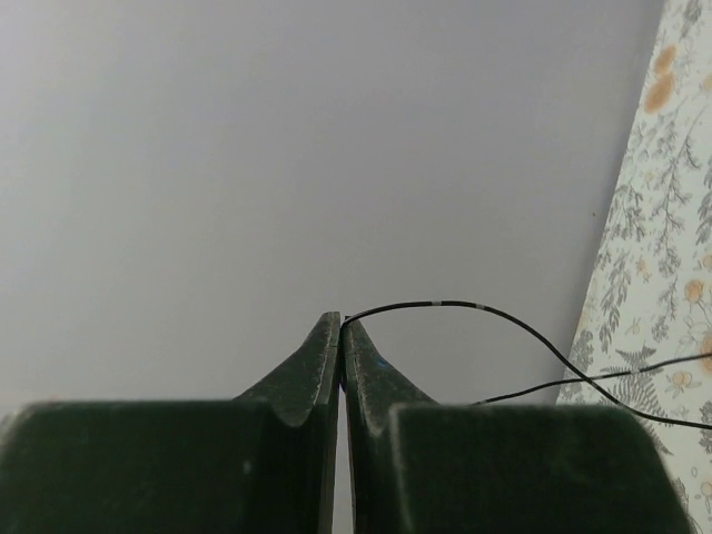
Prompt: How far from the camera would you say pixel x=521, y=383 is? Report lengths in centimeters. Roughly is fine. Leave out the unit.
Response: 50

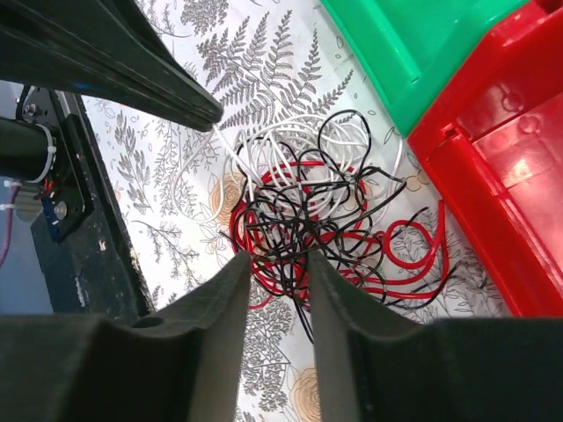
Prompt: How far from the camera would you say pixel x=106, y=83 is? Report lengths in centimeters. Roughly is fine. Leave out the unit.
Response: 11

